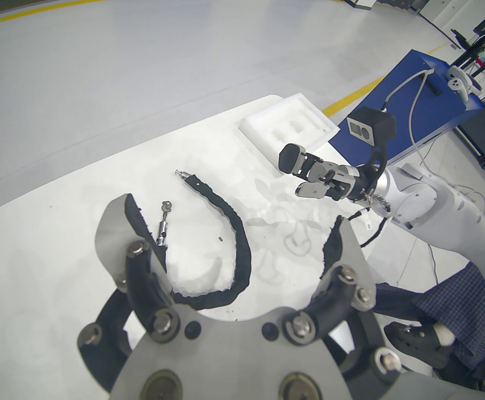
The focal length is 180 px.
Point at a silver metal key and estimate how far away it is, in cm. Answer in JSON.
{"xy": [165, 206], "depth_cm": 40.4}
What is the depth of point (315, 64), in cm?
229.6
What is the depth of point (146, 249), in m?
0.079
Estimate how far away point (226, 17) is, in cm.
227.9
